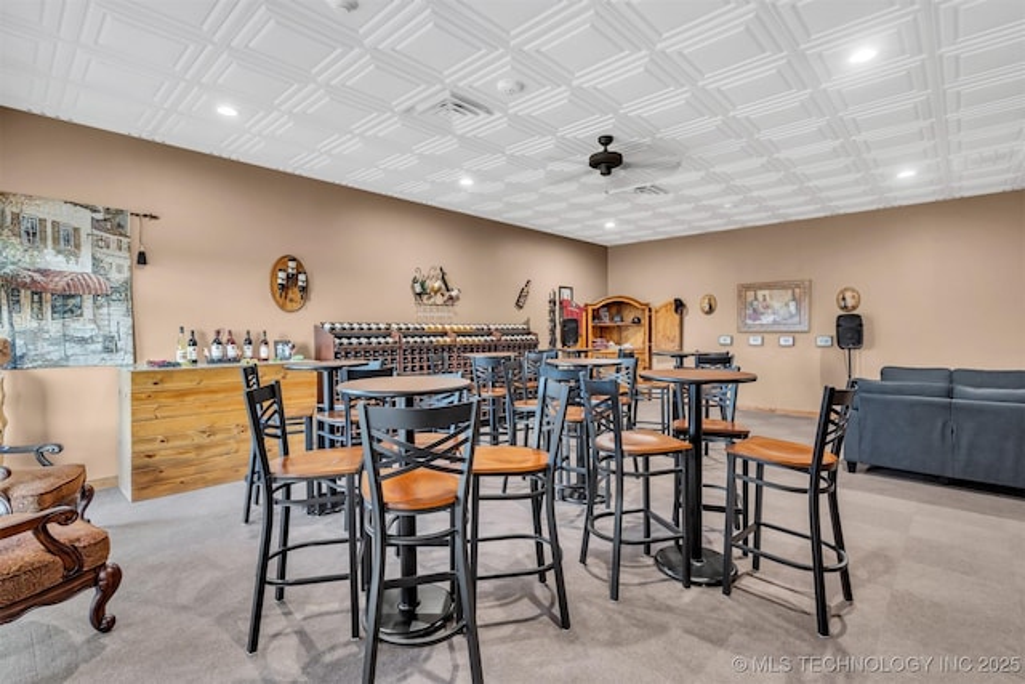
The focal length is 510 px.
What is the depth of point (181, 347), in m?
4.74
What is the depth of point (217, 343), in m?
4.87
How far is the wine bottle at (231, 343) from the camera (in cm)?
497.7
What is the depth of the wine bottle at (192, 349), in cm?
476.4
